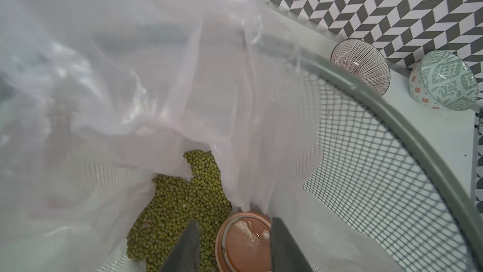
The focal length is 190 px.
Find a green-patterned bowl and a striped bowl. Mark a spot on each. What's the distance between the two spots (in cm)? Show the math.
Green-patterned bowl: pixel (442, 81), depth ~ 35.7 cm
Striped bowl: pixel (356, 55), depth ~ 40.0 cm
Gap across the image ~ 14.2 cm
Depth gap = 40.0 - 35.7 = 4.3 cm
Distance = sqrt(gap across the image**2 + depth gap**2) = sqrt(14.2**2 + 4.3**2) = 14.8 cm
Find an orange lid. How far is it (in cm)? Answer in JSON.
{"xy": [242, 243], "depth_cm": 29.0}
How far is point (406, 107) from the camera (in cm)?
40.7
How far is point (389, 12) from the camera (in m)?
0.364
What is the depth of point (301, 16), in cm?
46.6
